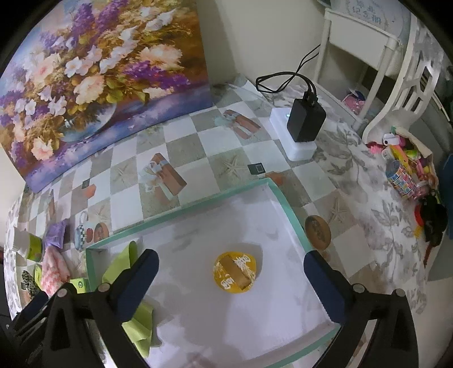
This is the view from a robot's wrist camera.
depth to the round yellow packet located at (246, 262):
19.3 cm
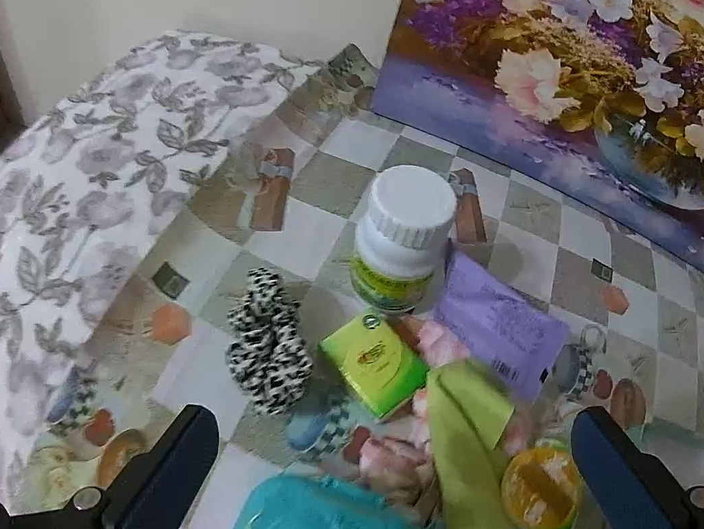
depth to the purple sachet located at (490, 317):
25.0 cm
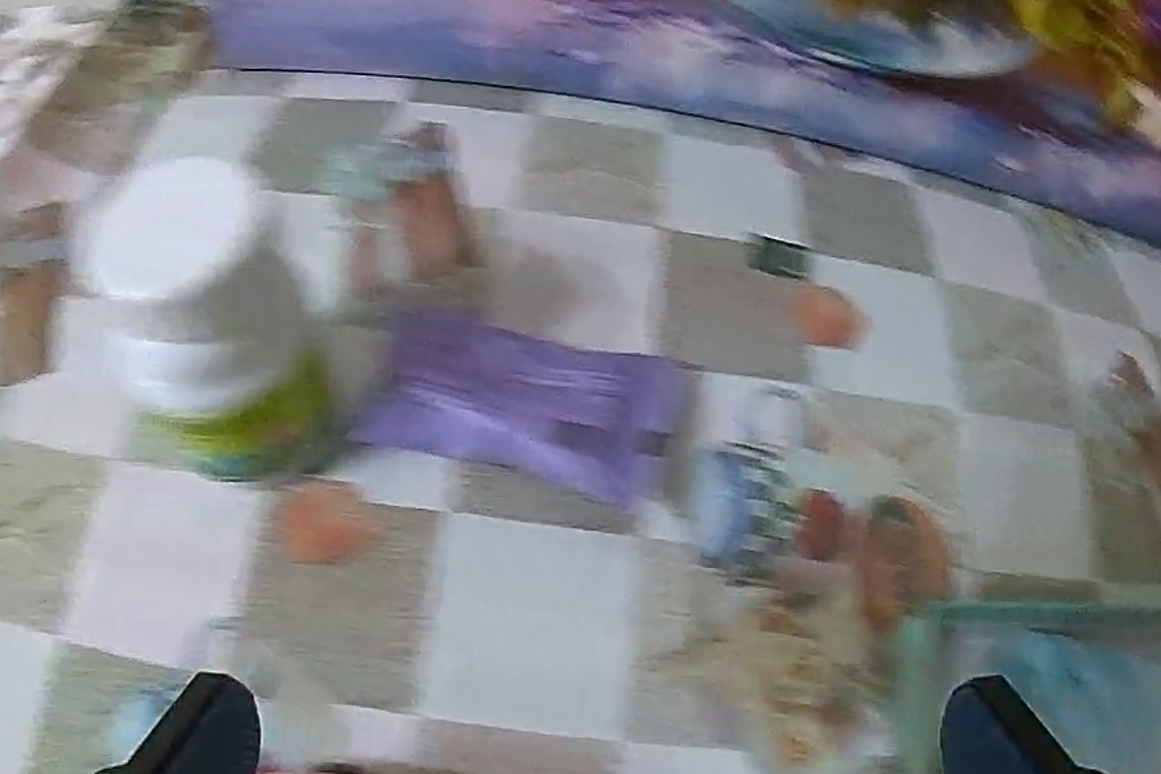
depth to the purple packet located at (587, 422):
25.4 cm
